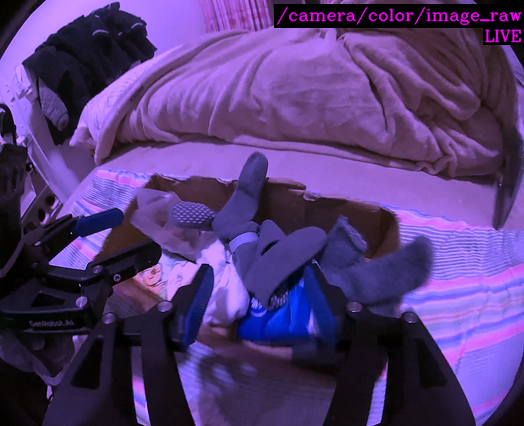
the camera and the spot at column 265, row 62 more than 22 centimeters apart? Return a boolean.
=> true
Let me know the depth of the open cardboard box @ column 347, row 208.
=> 14.1 centimeters
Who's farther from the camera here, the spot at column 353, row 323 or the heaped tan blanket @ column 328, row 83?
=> the heaped tan blanket @ column 328, row 83
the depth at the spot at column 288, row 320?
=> 11.5 centimeters
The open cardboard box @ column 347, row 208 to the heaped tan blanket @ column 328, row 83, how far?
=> 23.8 centimeters
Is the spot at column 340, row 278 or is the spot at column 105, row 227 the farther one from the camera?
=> the spot at column 105, row 227
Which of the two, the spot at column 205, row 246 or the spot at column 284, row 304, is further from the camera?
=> the spot at column 205, row 246
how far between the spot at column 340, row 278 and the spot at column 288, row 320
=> 4.3 centimeters
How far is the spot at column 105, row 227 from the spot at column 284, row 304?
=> 18.2 centimeters
